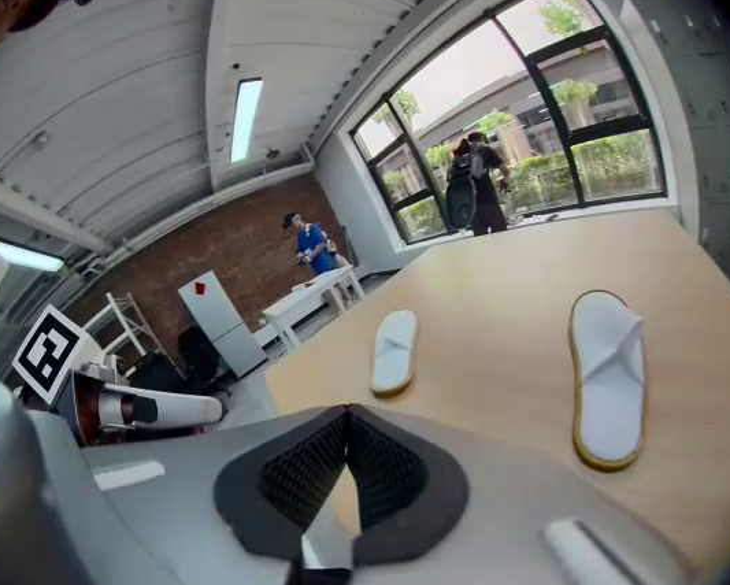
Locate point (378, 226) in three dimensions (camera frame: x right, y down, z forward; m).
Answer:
(0.216, -1.021, 3.158)

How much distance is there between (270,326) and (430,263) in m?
2.958

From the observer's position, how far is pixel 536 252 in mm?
453

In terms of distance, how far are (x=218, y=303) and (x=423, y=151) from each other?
3130mm

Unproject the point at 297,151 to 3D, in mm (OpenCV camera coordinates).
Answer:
(-1115, -2443, 3102)

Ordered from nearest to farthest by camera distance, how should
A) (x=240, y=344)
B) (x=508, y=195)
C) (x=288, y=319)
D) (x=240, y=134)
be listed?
1. (x=240, y=134)
2. (x=508, y=195)
3. (x=240, y=344)
4. (x=288, y=319)

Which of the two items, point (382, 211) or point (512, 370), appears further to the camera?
point (382, 211)

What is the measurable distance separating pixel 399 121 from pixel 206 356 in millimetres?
3698

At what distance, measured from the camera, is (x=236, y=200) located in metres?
2.760

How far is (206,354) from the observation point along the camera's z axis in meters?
2.040

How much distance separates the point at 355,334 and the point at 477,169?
165.8 cm

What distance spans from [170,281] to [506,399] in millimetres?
3569

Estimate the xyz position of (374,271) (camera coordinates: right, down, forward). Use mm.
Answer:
(179, -384, 3846)

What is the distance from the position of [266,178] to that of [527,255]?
11.236 ft

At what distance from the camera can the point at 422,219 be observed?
2861 millimetres

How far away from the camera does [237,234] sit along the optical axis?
110.30 inches

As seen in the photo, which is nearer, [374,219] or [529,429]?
[529,429]

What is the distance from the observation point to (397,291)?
0.676 meters

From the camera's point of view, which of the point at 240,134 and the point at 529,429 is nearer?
the point at 529,429

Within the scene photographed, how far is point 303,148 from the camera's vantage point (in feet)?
9.860

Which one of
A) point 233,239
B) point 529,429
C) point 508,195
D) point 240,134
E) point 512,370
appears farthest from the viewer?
point 233,239

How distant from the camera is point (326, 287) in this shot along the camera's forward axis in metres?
1.549

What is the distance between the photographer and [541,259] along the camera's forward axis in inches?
16.32
